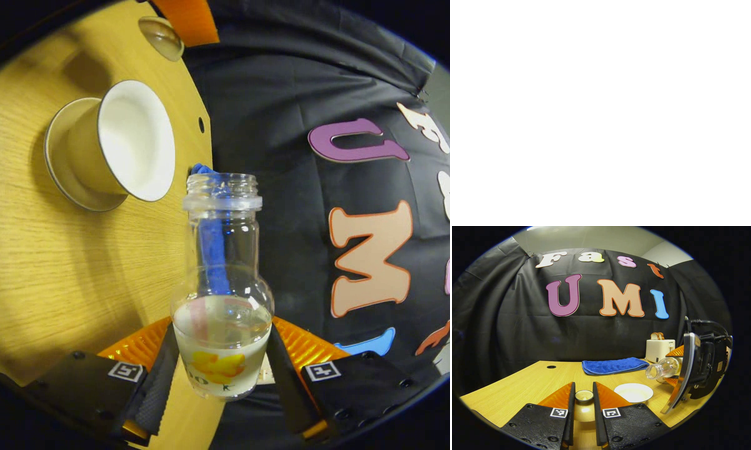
(1) Checking: how far is the spot at pixel (648, 326) from the spot at pixel (543, 367)? Answer in mm. Format: JSON
Solution: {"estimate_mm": 741}
(2) How far does the spot at pixel (552, 326) sit from the spot at pixel (551, 280)? Answer in mm. Format: JSON
Solution: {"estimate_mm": 392}
(3) please estimate depth for the spot at pixel (543, 367)
Answer in mm. Format: JSON
Solution: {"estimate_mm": 450}
(4) Quick one: the spot at pixel (518, 400) or the spot at pixel (622, 362), which is farther out from the camera? Format: JSON
Solution: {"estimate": "spot at pixel (622, 362)"}
(5) Please compare the spot at pixel (552, 326) and the spot at pixel (648, 326) and say which is nearer to the camera. Format: JSON
Solution: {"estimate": "spot at pixel (552, 326)"}
(6) How far away does the spot at pixel (619, 289) sit from the point where this was shot? Answer in mm. Format: JSON
Solution: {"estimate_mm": 634}
(7) How far are the spot at pixel (518, 400) and the spot at pixel (622, 362) from each other? Answer in mm. Format: JSON
Solution: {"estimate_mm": 505}
